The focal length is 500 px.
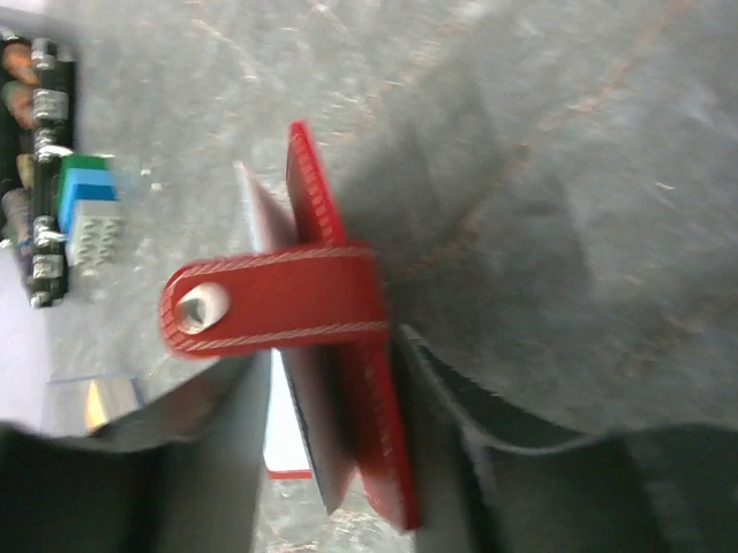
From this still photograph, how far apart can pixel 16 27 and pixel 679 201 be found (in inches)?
30.18

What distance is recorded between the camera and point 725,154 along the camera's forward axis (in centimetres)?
10.5

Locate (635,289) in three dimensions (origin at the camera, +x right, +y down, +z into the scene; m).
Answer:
(0.061, 0.003, 0.118)

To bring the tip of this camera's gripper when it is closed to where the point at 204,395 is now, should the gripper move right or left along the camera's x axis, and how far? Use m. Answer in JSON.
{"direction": "left", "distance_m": 0.019}

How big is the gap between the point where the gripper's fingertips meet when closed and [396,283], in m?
0.04

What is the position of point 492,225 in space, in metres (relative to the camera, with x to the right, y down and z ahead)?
(0.035, -0.015, 0.145)

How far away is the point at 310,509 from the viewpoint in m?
0.22

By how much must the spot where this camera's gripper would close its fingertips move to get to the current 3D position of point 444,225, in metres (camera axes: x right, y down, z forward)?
(0.034, -0.034, 0.009)

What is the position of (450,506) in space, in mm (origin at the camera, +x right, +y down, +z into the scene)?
(9, 26, 57)

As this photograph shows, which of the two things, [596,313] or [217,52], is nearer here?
[596,313]

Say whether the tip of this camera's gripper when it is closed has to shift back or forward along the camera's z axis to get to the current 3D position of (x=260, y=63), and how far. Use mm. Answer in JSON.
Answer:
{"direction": "forward", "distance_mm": 84}

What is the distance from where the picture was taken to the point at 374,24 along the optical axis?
0.18 m

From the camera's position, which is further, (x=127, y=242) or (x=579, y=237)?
(x=127, y=242)

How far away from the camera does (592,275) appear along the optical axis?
4.92 inches

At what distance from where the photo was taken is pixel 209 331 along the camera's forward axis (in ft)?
0.32

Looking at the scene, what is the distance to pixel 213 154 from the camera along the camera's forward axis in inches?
10.75

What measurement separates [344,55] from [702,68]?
120 millimetres

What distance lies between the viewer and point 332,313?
10.2 cm

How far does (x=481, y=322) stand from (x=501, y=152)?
4.9 cm

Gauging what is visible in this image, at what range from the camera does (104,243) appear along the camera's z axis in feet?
1.37

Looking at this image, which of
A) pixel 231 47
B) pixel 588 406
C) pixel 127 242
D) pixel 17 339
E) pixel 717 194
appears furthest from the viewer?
pixel 17 339

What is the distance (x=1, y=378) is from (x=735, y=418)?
870 mm

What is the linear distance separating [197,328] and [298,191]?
0.174 feet

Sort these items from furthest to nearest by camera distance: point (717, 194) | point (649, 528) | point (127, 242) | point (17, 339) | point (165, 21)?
point (17, 339) → point (127, 242) → point (165, 21) → point (717, 194) → point (649, 528)

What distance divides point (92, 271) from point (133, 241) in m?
0.14

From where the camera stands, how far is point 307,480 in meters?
0.22
